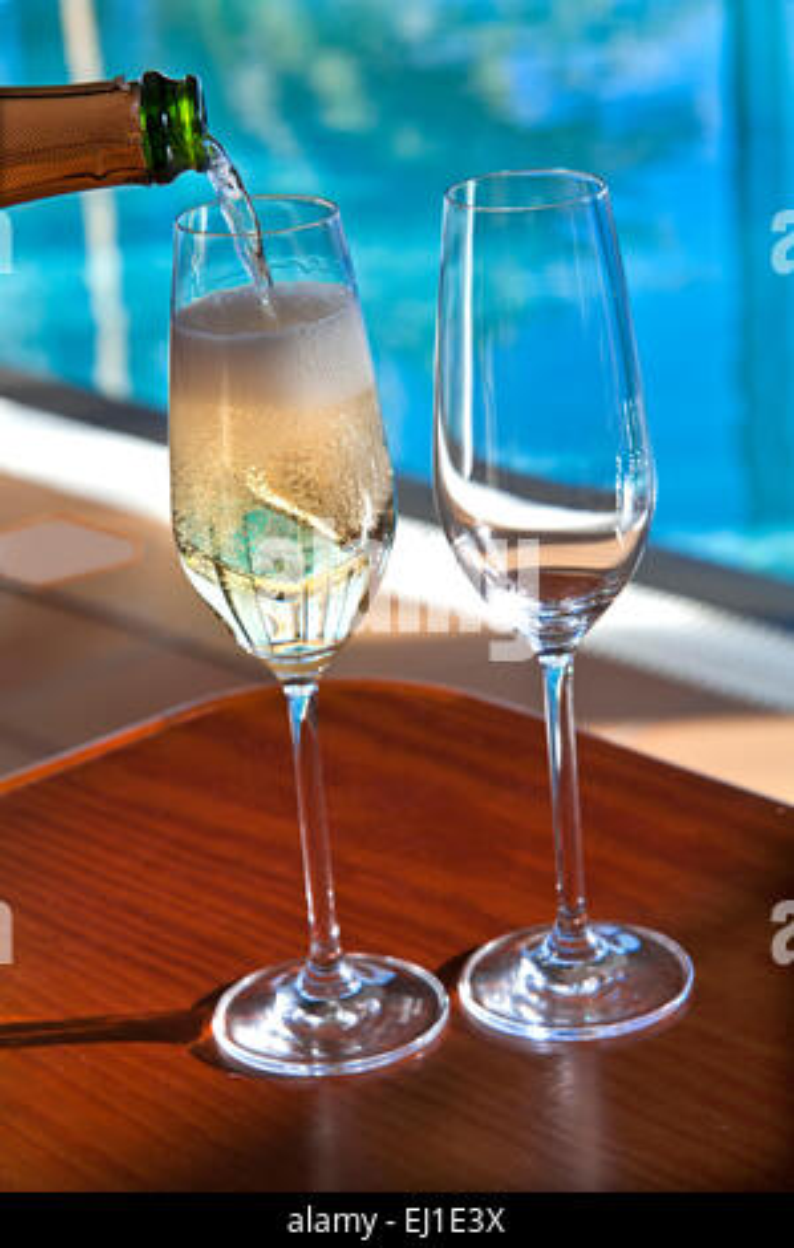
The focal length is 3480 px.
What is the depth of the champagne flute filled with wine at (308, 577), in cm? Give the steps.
Opposite edges: (259, 195), (336, 1074)
Physical size: about 23.9 cm
Size in the image = sqrt((336 - 259)^2 + (1074 - 195)^2) = 882 px
Depth = focal length * physical size / size in the image = 3480 * 23.9 / 882 = 94.3 cm
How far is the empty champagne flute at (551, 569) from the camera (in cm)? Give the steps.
Opposite edges: (540, 168), (578, 1039)
Physical size: about 23.2 cm
Size in the image = sqrt((578 - 540)^2 + (1039 - 168)^2) = 872 px
Depth = focal length * physical size / size in the image = 3480 * 23.2 / 872 = 92.6 cm
